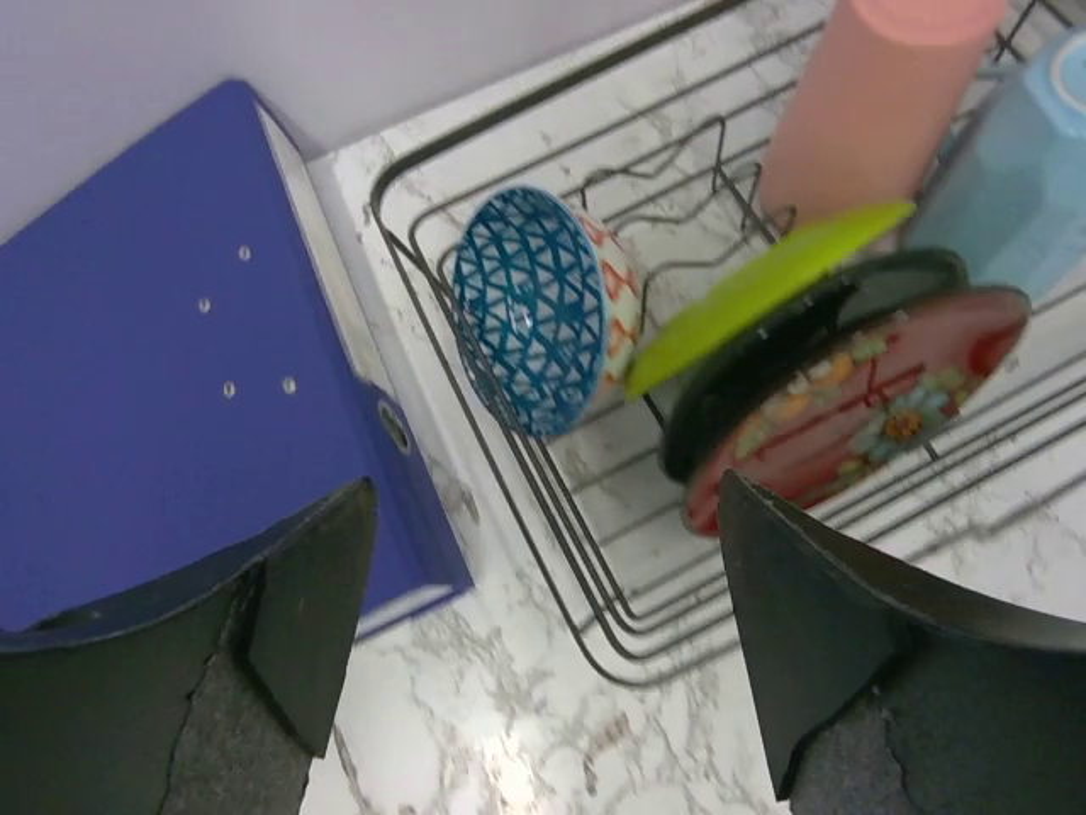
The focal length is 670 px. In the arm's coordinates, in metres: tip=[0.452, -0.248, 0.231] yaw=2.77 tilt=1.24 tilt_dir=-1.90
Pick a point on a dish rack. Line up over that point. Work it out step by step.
Dish rack: pixel (638, 586)
Going straight down, the gripper lands at: (595, 587)
Offset right in the picture ≈ 0.022 m
Offset up in the picture ≈ 0.001 m
Picture right, in the arm's axes = (cos(yaw), sin(yaw)) = (cos(2.77), sin(2.77)) = (-0.932, 0.363)
Picture up, in the arm's axes = (-sin(yaw), cos(yaw)) = (-0.363, -0.932)
Move = offset right × picture right + offset up × picture up = 0.022 × (-0.932, 0.363) + 0.001 × (-0.363, -0.932) = (-0.021, 0.007) m
Goal = tip + move = (0.452, -0.248) + (-0.021, 0.007) = (0.431, -0.241) m
Length of the move = √((-0.021)² + 0.007²) = 0.022 m
Lined up already (within 0.02 m)? 0.022 ≥ 0.02, so no
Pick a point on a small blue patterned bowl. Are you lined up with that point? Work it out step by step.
Small blue patterned bowl: pixel (545, 281)
Going straight down, the gripper lands at: (595, 587)
Offset right in the picture ≈ -0.022 m
Offset up in the picture ≈ 0.158 m
Picture right, in the arm's axes = (cos(yaw), sin(yaw)) = (cos(2.77), sin(2.77)) = (-0.932, 0.363)
Picture up, in the arm's axes = (-sin(yaw), cos(yaw)) = (-0.363, -0.932)
Move = offset right × picture right + offset up × picture up = -0.022 × (-0.932, 0.363) + 0.158 × (-0.363, -0.932) = (-0.037, -0.155) m
Goal = tip + move = (0.452, -0.248) + (-0.037, -0.155) = (0.415, -0.403) m
Length of the move = √((-0.037)² + (-0.155)²) = 0.159 m
Lined up (within 0.02 m)? 0.159 ≥ 0.02, so no
